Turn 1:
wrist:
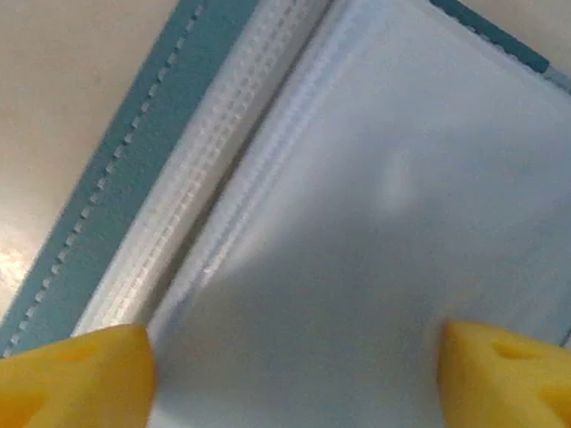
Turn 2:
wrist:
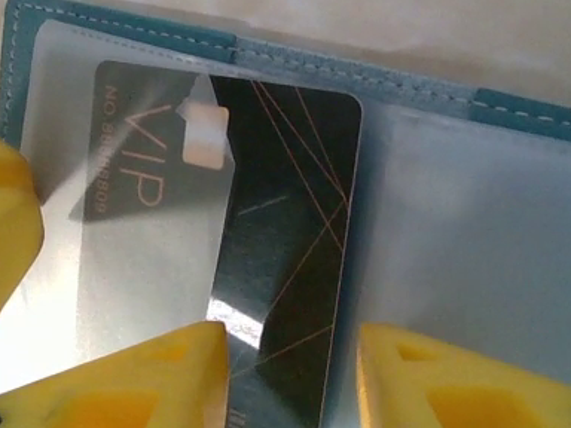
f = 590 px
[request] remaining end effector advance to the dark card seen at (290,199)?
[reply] About 1.6 centimeters.
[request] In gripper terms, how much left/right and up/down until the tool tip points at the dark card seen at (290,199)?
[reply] Left: 0.0 centimeters / up: 1.9 centimeters.
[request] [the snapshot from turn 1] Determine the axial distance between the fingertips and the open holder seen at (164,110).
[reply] About 2.4 centimeters.
